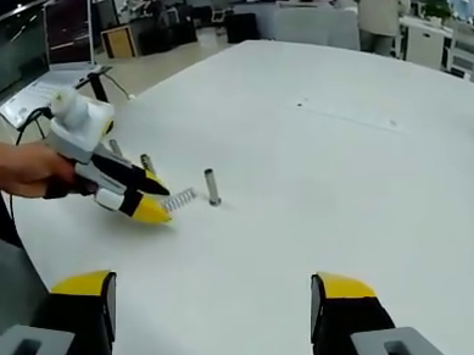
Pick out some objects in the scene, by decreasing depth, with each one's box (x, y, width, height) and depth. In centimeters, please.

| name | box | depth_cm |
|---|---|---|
| white chair | [211, 7, 22, 17] | 491.1 |
| wooden cabinet | [101, 26, 37, 33] | 468.9 |
| metal spring | [161, 188, 36, 25] | 37.5 |
| metal cylinder | [205, 168, 16, 38] | 35.7 |

